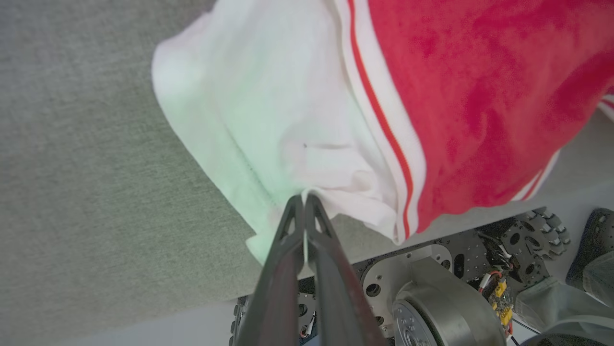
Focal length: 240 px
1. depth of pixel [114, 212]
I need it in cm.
12.8cm.
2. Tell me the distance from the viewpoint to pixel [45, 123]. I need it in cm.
10.6cm.
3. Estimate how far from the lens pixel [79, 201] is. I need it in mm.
122mm.
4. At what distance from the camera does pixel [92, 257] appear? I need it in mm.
133mm.
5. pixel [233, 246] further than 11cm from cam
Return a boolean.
True
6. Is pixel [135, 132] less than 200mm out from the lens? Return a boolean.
True
